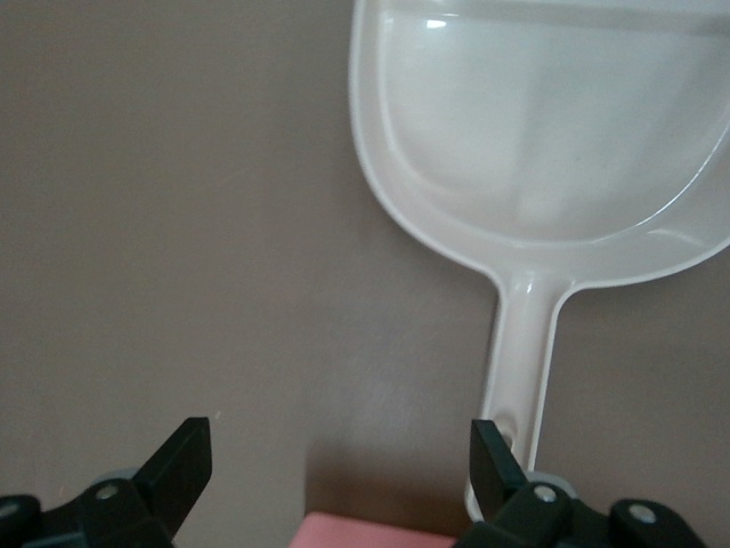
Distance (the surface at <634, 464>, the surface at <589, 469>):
2.9 centimetres
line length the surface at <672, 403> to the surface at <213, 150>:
34.7 centimetres
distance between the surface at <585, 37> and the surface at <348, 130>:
14.5 centimetres
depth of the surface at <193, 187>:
31.1 centimetres
